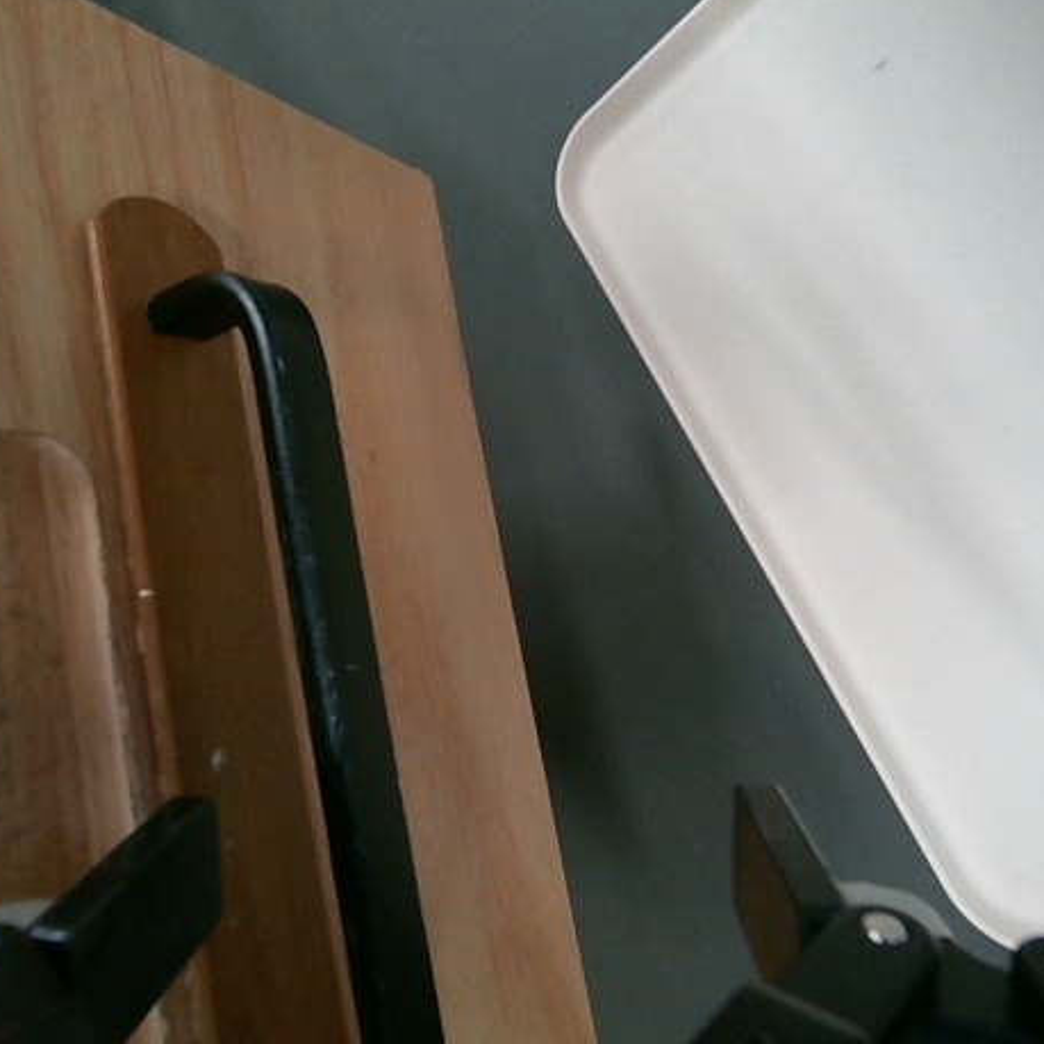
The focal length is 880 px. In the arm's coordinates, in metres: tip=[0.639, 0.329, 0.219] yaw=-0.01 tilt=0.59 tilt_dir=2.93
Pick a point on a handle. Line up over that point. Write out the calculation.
Handle: at (387, 951)
Going straight down, the gripper lands at: (467, 799)
Error right in the picture ≈ 0.005 m (as if seen from straight overhead; perspective puts the point's pixel left of the landing spot)
Error up in the picture ≈ -0.013 m
Picture right, in the arm's axes = (cos(yaw), sin(yaw)) = (cos(-0.01), sin(-0.01)) = (1.000, -0.010)
Picture up, in the arm's axes = (-sin(yaw), cos(yaw)) = (0.010, 1.000)
Move = error right × picture right + error up × picture up = 0.005 × (1.000, -0.010) + (-0.013) × (0.010, 1.000) = (0.005, -0.013) m
Target = tip + move = (0.639, 0.329) + (0.005, -0.013) = (0.644, 0.316) m
Distance to move = √(0.005² + (-0.013)²) = 0.014 m
Lined up before moving (within 0.02 m)? 0.014 < 0.02, so yes
